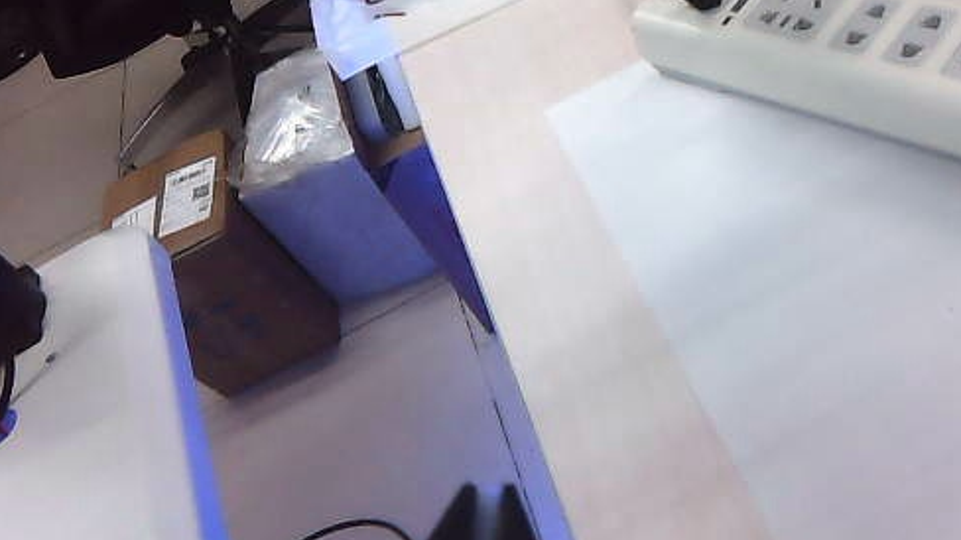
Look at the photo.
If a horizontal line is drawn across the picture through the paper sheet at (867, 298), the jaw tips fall below it.
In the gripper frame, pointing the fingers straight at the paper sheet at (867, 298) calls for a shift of 11.0 cm right and 13.1 cm down.
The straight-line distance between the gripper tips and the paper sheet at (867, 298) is 25.1 cm.
